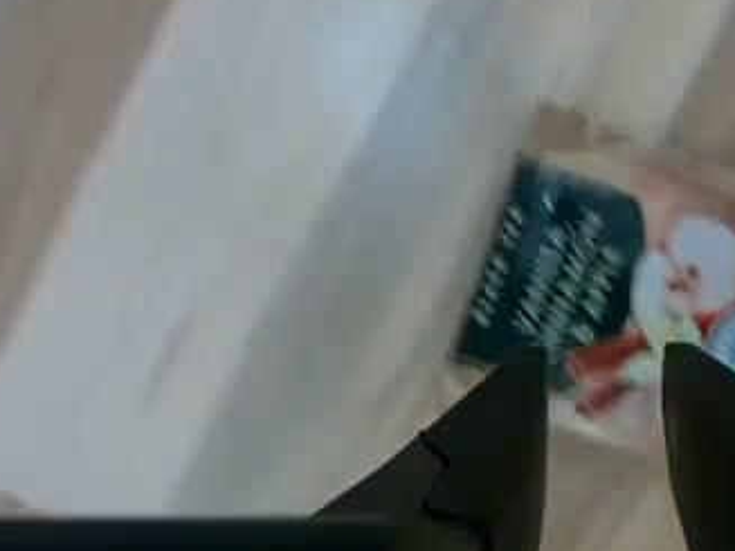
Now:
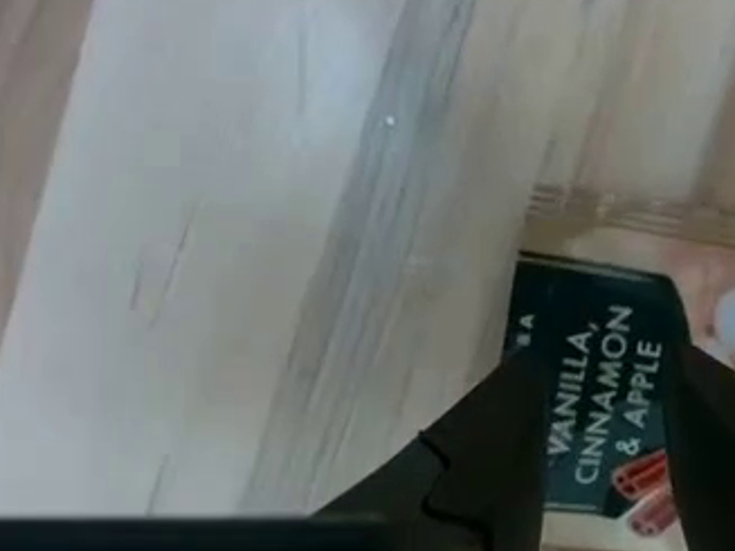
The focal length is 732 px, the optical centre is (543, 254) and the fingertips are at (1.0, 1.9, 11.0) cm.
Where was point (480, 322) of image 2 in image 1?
[479, 211]
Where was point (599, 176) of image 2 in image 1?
[592, 104]
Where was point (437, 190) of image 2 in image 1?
[462, 96]
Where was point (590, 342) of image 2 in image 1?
[564, 240]
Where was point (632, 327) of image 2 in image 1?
[600, 234]
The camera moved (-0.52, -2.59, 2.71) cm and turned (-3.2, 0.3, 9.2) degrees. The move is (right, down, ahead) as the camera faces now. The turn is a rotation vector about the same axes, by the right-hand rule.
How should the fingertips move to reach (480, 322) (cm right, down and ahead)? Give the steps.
In image 1: (479, 211)
Lens distortion: small
Corrected for the turn = (479, 211) rotated by (3.2, -0.3, -9.2) degrees = (465, 181)
Shift in y = 181 - 322 = -141 px
Pixels from centre = 181 - 254 = -73 px
Depth = (focal length * move down - pixels from centre * move ahead) / shift = (732 * (-2.59) - (-73) * 2.71) / (-141) = (-1895.88 - (-197.83)) / (-141) = -1698.05 / (-141) = 12.0 cm
Right of the camera = (x - centre x) * depth / focal length = (480 - 543) * 12.0 / 732 = -1.0 cm
Down from the camera = (y - centre y) * depth / focal length = (322 - 254) * 12.0 / 732 = 1.1 cm
From the fingertips = (right, down, depth) - fingertips = (-1.0, 1.1, 12.0) - (1.0, 1.9, 11.0) = (-2.0, -0.8, 1.0) cm
Between the fingers? maybe
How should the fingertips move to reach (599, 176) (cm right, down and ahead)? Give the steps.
In image 1: (592, 104)
Lens distortion: small
Corrected for the turn = (592, 104) rotated by (3.2, -0.3, -9.2) degrees = (561, 55)
Shift in y = 55 - 176 = -121 px
Pixels from centre = 55 - 254 = -199 px
Depth = (focal length * move down - pixels from centre * move ahead) / shift = (732 * (-2.59) - (-199) * 2.71) / (-121) = (-1895.88 - (-539.29)) / (-121) = -1356.59 / (-121) = 11.2 cm
Right of the camera = (x - centre x) * depth / focal length = (599 - 543) * 11.2 / 732 = 0.9 cm
Down from the camera = (y - centre y) * depth / focal length = (176 - 254) * 11.2 / 732 = -1.2 cm
From the fingertips = (right, down, depth) - fingertips = (0.9, -1.2, 11.2) - (1.0, 1.9, 11.0) = (-0.1, -3.1, 0.2) cm
Between the fingers? no
